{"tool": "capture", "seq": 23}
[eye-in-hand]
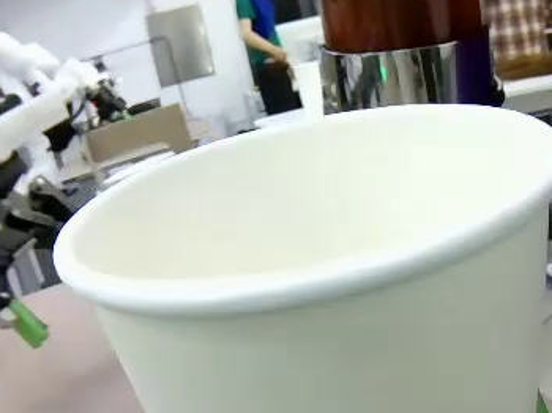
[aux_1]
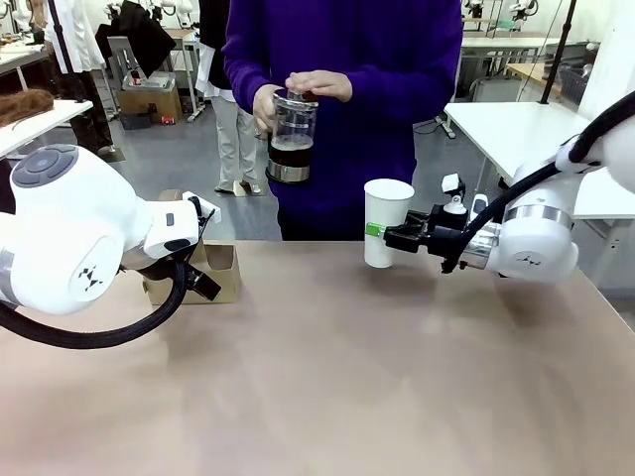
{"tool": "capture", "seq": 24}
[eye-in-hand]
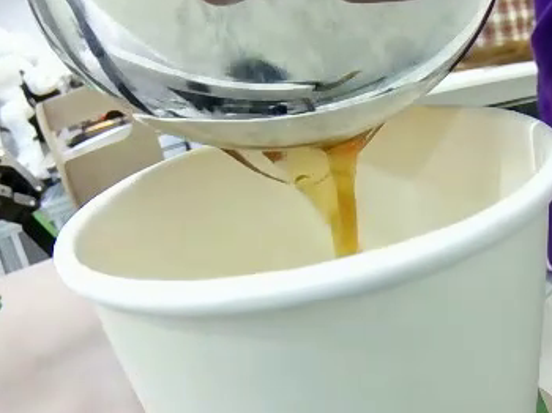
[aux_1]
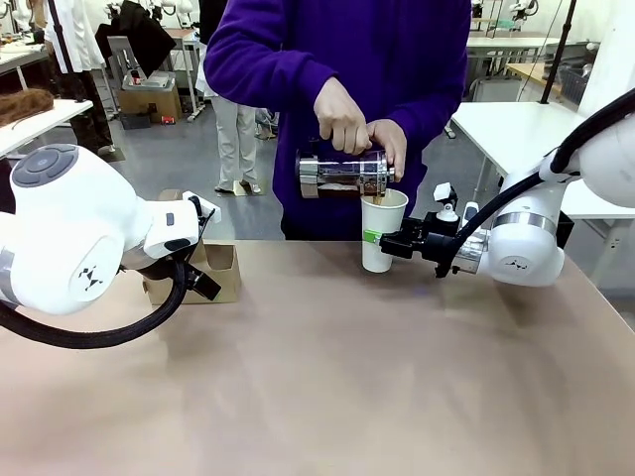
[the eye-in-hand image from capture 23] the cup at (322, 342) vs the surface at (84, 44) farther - The surface at (84, 44).
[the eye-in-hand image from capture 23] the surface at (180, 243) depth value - 0.12 metres.
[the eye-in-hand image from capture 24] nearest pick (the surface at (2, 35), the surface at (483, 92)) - The surface at (483, 92).
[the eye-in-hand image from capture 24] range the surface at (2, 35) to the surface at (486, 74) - 1.79 metres.
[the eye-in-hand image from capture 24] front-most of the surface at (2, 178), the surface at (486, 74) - The surface at (2, 178).
